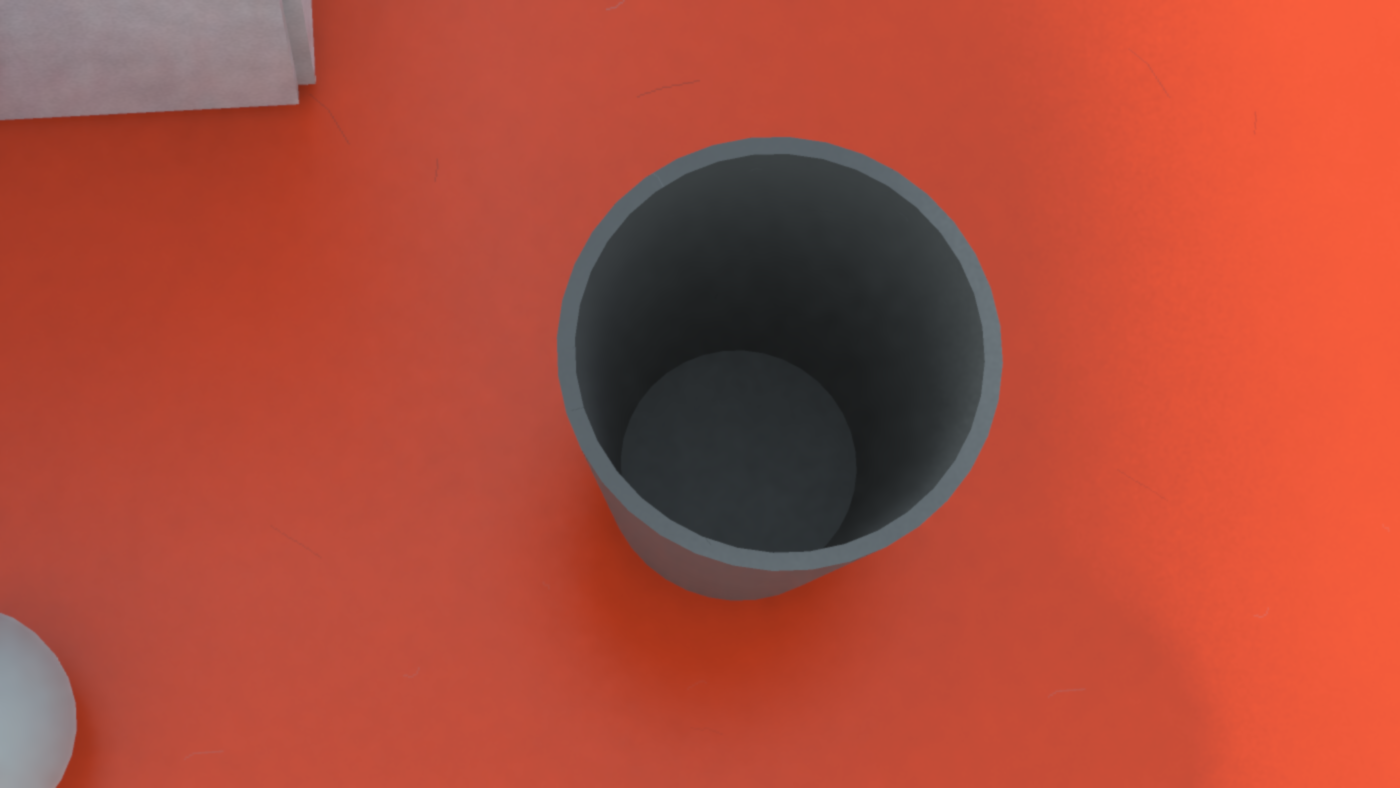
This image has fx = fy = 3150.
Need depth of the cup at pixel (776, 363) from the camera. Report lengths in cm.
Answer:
61.4 centimeters
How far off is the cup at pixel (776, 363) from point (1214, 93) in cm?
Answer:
10.7 centimeters
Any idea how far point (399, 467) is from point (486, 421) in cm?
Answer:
1.9 centimeters
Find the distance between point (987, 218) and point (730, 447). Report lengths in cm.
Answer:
7.1 centimeters
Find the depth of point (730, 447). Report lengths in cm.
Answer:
61.0 centimeters
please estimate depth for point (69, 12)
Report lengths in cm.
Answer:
56.4 centimeters
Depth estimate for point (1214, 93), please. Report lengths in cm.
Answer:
63.7 centimeters
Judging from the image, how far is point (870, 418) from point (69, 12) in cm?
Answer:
16.6 centimeters
